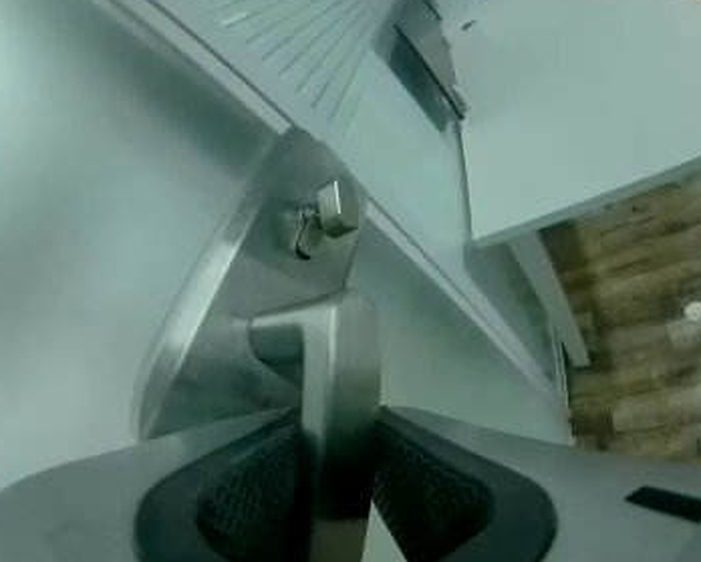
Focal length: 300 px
Find the distance between the spot at pixel [585, 111] and the camera.
Answer: ~0.393 m.
Find the distance between the spot at pixel [514, 246] and the camera.
Answer: ~0.463 m.
Find the distance between the spot at pixel [387, 224] and the camera.
Answer: ~0.266 m.
Find the distance between the spot at pixel [524, 258] and the camera.
Answer: ~0.480 m.
Find the distance between the spot at pixel [446, 27] and the camera.
Answer: ~0.996 m.
Find the distance between the spot at pixel [303, 103] and the camera.
Answer: ~0.214 m.
